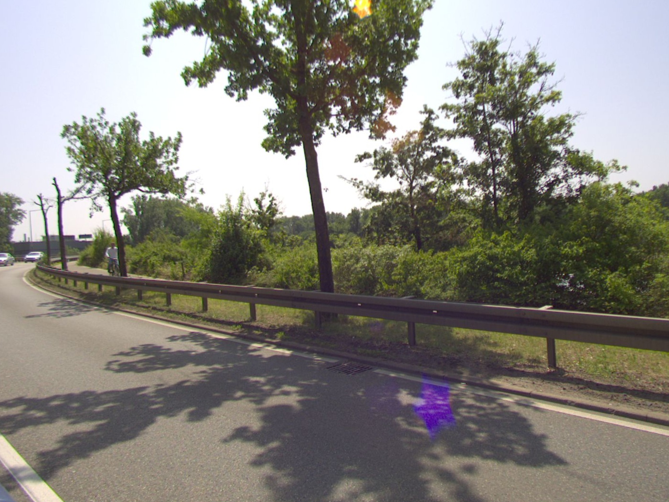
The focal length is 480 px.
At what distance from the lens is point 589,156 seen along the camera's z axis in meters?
9.71

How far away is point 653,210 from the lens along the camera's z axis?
9.61 metres

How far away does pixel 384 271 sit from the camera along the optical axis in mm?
13949

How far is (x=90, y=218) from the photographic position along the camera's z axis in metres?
27.1

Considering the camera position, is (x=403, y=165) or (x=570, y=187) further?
(x=403, y=165)

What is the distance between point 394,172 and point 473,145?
510cm

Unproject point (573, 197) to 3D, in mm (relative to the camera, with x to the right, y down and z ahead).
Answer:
(6270, -1364, 12158)

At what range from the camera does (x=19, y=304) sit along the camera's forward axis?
51.1ft

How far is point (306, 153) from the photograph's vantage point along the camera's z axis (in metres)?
8.77

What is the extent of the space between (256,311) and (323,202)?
2594 mm

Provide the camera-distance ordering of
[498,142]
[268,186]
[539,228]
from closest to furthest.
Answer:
[539,228], [498,142], [268,186]

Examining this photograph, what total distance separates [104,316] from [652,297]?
11743 millimetres

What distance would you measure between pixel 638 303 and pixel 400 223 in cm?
1109

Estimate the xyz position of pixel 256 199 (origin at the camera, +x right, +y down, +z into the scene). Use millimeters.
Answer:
(-3891, -2527, 24285)

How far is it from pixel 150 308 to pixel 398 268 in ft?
20.6

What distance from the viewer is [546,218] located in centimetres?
1146

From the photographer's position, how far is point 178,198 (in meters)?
17.2

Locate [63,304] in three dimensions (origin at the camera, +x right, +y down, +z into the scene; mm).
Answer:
(-8187, 1585, 14923)

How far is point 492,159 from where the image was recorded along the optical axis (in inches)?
451

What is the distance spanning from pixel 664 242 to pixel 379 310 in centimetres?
568

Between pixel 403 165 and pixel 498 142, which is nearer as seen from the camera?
pixel 498 142

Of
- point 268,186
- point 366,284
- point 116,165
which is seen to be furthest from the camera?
point 268,186

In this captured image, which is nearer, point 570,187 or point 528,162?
point 570,187
